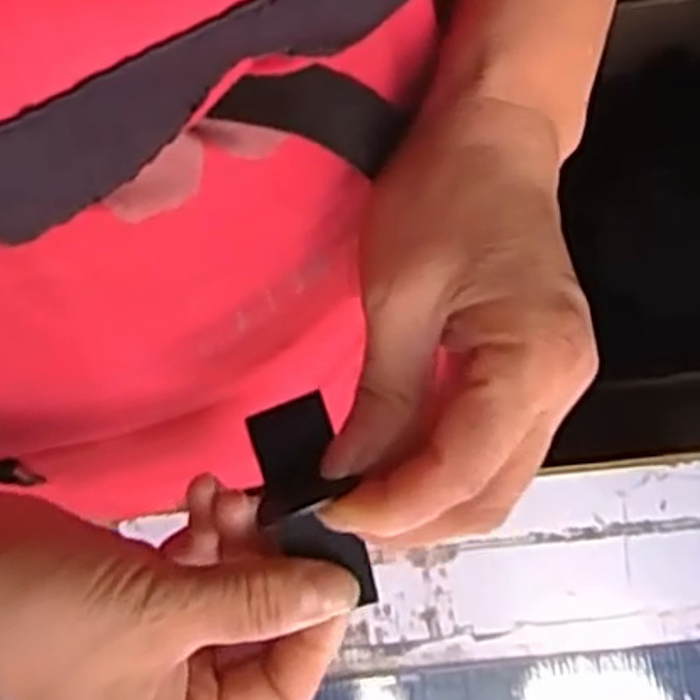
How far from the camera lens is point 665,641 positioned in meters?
0.525

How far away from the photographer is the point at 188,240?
0.277 m

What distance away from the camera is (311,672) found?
12.61 inches

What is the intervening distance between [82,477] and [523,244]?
19.8 cm

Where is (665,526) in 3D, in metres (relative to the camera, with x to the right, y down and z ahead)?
(0.162, 0.089, 0.532)

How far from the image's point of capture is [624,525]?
53.2 centimetres

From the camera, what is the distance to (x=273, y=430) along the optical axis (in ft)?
1.006

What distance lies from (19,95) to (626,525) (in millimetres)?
433

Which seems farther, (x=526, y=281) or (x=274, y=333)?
(x=274, y=333)

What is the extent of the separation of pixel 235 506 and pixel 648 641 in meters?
0.294

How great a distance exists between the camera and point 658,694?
519 mm

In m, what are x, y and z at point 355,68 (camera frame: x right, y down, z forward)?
(0.002, -0.081, 0.284)

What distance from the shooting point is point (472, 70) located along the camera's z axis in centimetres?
29.3

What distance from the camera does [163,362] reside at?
12.43 inches

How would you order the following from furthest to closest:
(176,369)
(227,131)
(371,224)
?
1. (176,369)
2. (371,224)
3. (227,131)

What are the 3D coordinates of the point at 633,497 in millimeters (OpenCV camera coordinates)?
(147, 75, 535)

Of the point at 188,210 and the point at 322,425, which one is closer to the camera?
the point at 188,210

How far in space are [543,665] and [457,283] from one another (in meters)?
0.308

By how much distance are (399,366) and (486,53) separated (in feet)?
0.313

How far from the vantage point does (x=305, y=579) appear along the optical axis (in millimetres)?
308

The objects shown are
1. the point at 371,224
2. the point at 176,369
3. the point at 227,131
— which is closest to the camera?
the point at 227,131

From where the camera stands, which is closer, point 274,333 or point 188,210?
point 188,210
